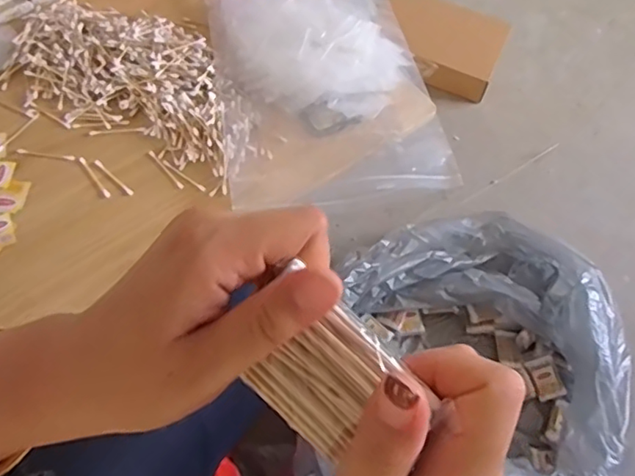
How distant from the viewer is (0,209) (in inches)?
26.70

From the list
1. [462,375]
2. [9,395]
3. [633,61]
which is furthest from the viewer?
[633,61]

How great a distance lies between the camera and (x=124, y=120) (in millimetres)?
740

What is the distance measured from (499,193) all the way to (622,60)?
2.215 feet

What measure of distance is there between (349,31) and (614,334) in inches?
28.42

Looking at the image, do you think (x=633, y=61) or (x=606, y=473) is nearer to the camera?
(x=606, y=473)

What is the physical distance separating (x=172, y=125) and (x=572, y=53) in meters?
1.307

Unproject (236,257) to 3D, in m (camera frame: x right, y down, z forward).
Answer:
(-0.030, 0.006, 0.212)

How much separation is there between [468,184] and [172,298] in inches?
46.64

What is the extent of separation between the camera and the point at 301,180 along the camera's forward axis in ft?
2.298

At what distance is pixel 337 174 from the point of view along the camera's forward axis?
0.699 m

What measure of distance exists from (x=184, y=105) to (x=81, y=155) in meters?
0.142

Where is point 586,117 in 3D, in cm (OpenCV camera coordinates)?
(72.8, -32.6, 147.0)

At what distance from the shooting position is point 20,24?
0.784 meters

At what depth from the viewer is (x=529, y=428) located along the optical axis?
1.101 meters

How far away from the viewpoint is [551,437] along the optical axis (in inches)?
40.58

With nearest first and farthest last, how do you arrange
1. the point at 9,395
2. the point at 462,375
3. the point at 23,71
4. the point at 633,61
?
the point at 462,375
the point at 9,395
the point at 23,71
the point at 633,61

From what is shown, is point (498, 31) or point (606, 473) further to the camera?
point (498, 31)

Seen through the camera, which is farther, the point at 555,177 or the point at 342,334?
the point at 555,177

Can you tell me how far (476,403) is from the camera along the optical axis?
19.7cm

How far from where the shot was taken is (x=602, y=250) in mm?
1231

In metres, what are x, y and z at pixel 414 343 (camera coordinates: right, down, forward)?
(0.193, 0.203, 1.155)

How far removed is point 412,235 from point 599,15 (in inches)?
40.96
